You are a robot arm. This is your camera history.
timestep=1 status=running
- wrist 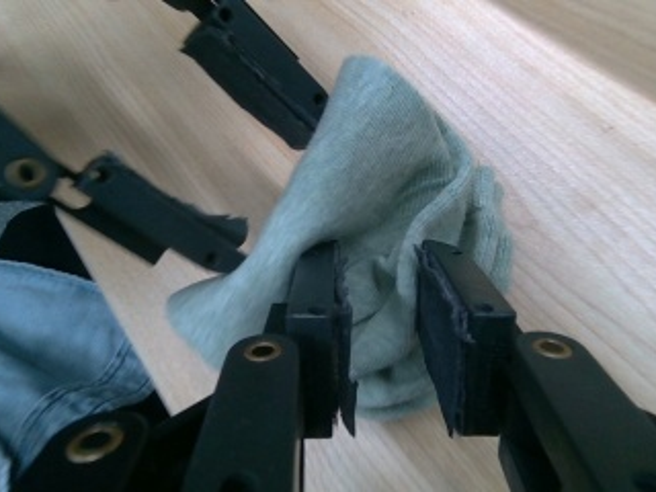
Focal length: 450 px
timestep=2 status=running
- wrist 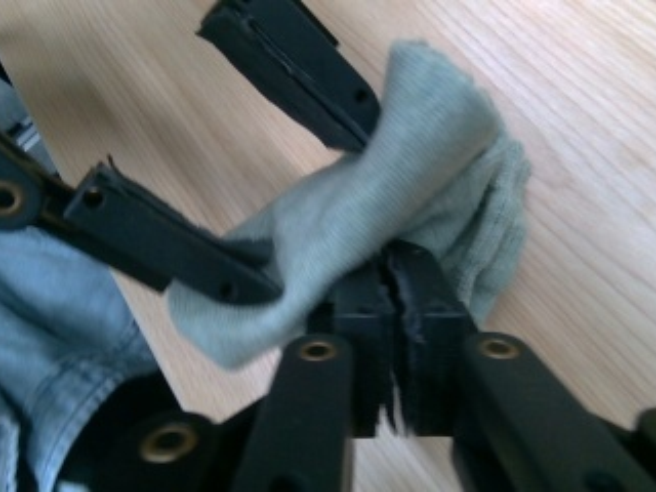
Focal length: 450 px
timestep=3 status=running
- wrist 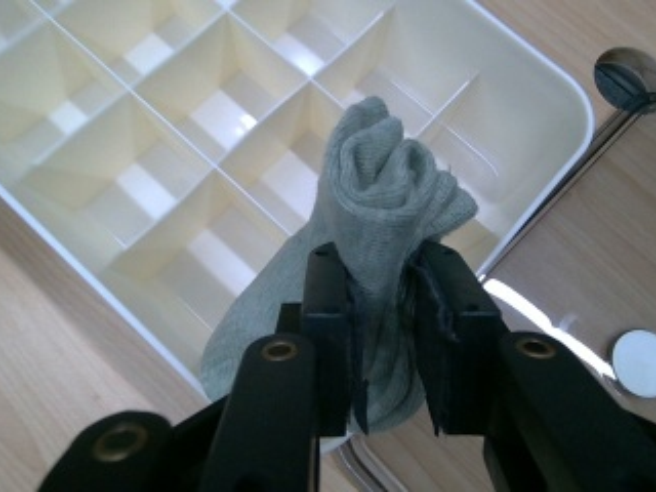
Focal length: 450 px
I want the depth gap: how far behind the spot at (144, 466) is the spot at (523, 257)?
0.196 m

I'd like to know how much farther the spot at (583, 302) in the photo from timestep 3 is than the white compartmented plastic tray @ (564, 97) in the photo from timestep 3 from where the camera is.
0.048 m

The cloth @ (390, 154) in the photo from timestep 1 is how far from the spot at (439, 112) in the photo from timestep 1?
0.075 m

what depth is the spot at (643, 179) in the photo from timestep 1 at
0.124 m

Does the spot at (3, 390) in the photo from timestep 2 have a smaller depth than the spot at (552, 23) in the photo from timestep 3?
Yes

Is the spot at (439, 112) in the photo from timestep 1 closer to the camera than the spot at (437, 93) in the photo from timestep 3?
Yes

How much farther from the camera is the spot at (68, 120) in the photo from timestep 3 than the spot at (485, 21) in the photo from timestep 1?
0.102 m

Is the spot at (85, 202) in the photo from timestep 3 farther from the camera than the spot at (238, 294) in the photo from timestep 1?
Yes

